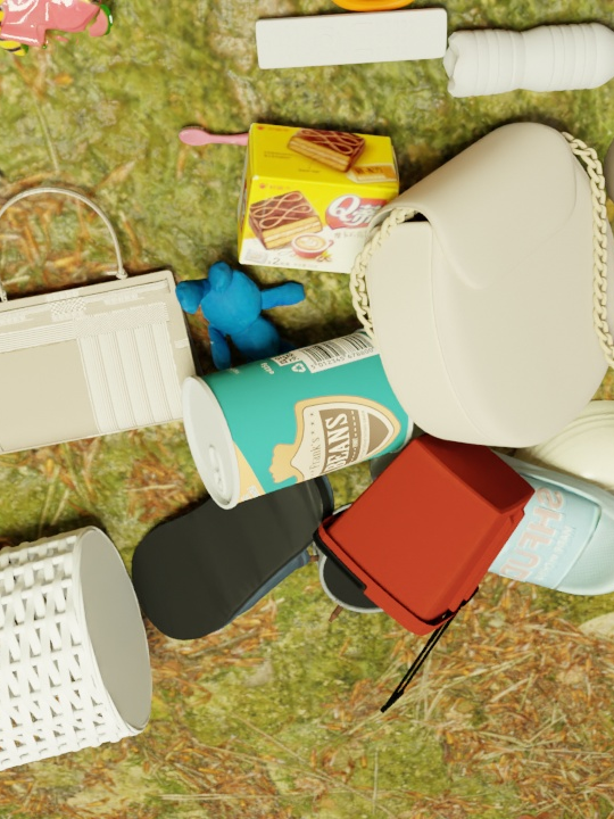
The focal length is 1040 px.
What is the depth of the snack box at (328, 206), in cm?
75.7
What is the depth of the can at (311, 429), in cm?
78.0
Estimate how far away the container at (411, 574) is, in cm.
82.4
